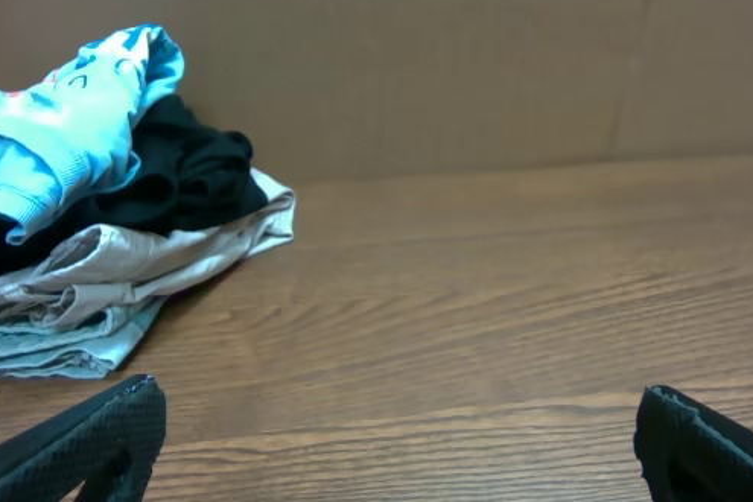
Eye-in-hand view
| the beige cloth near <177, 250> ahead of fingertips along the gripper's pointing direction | 0.239 meters. |
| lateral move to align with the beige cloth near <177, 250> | 0.163 meters left. |
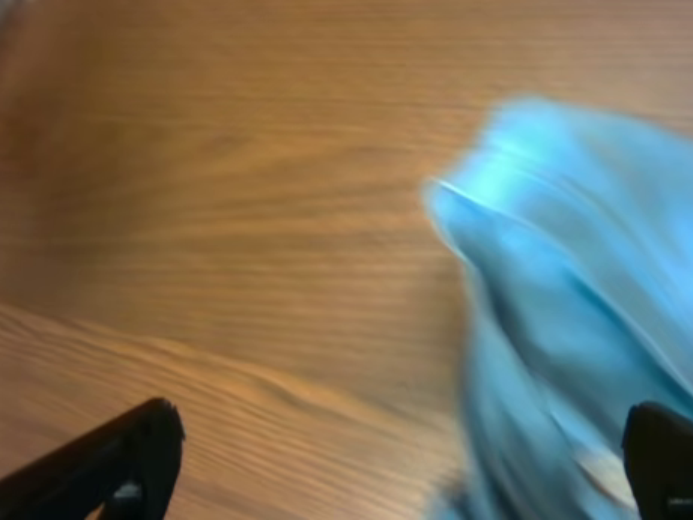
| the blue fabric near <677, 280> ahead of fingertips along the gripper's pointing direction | 0.091 meters. |
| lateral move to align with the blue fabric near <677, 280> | 0.104 meters right. |
